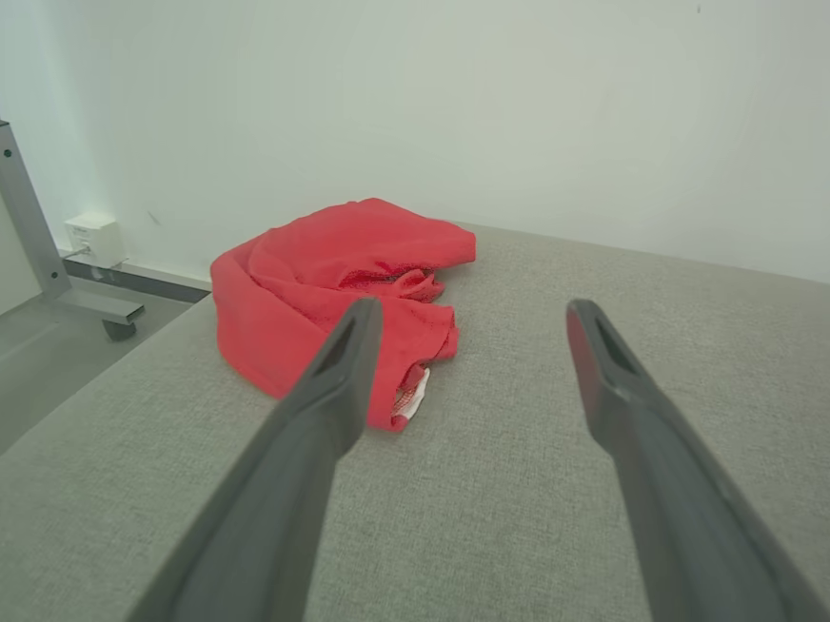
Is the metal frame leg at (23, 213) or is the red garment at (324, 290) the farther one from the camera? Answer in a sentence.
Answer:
Between the red garment at (324, 290) and the metal frame leg at (23, 213), the one that lies farther from the camera is the metal frame leg.
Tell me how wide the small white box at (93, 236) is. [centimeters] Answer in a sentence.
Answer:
The true width of the small white box at (93, 236) is 9.7 cm.
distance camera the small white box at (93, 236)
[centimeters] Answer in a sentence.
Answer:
From the viewpoint of this photo, the small white box at (93, 236) is 87.2 cm away.
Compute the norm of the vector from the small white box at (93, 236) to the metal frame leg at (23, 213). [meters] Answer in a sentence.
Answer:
In the real scene, the small white box at (93, 236) and the metal frame leg at (23, 213) are separated by 0.118 m, point to point.
